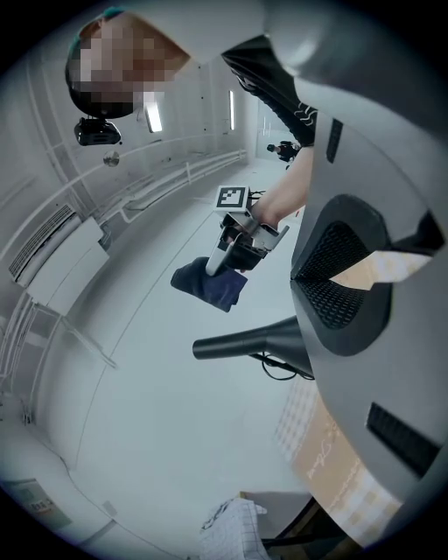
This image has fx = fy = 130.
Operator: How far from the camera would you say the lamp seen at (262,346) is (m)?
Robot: Around 0.21 m.
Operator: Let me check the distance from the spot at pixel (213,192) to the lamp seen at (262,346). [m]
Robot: Around 2.96 m.
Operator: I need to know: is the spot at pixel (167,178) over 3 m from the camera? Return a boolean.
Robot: False
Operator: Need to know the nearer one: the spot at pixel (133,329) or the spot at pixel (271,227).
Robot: The spot at pixel (271,227).
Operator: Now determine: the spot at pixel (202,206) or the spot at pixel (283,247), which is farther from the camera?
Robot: The spot at pixel (202,206).
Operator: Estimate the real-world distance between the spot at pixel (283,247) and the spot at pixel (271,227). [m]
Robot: Around 1.37 m.
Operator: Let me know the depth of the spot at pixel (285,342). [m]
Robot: Around 0.19 m.
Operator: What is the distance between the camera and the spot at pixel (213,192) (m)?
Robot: Around 2.44 m.
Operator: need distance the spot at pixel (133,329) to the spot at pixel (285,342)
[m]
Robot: Around 1.30 m.
